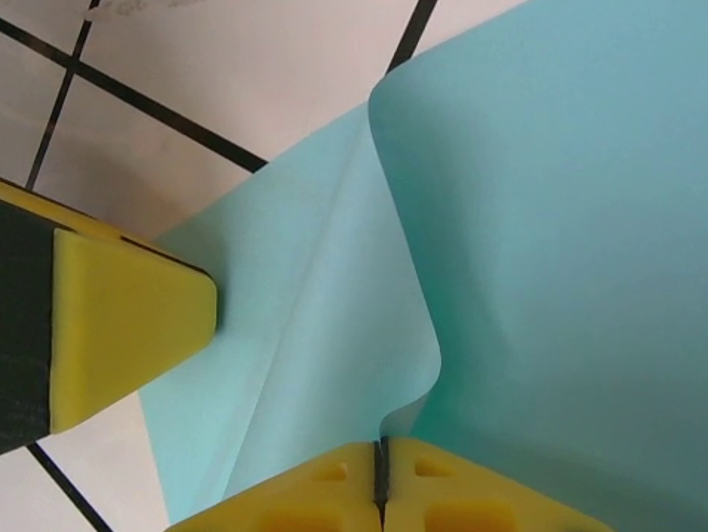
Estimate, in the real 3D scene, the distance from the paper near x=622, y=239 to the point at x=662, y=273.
0.008 m
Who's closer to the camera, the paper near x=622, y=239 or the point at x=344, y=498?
The point at x=344, y=498
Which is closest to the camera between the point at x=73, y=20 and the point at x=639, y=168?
The point at x=639, y=168
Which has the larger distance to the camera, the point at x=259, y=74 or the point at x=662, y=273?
The point at x=259, y=74
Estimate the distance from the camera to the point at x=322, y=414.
0.110 m
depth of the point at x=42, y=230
0.096 m
